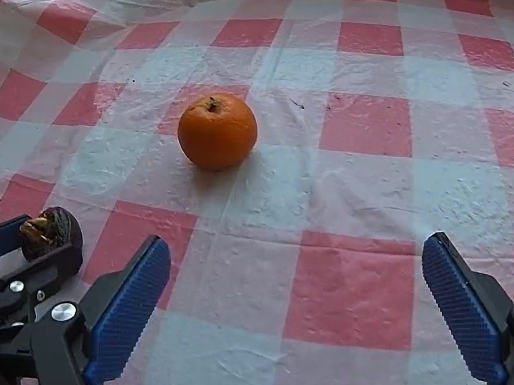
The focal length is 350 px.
gripper aperture needed for the orange in inches?
Answer: 1.8
